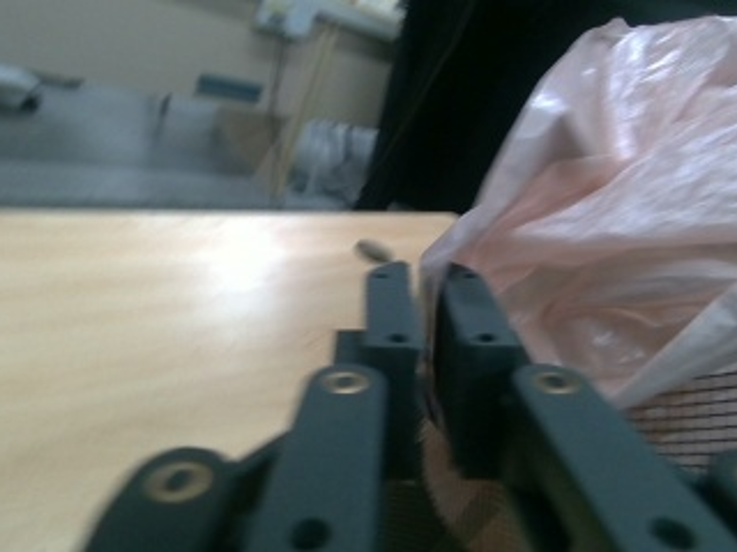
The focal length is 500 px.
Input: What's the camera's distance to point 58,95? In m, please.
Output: 1.89 m.
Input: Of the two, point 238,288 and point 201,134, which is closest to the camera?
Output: Point 238,288.
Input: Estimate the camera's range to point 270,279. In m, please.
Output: 0.48 m.
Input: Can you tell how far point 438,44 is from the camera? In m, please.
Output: 1.50 m.
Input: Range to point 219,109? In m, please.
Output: 2.17 m.
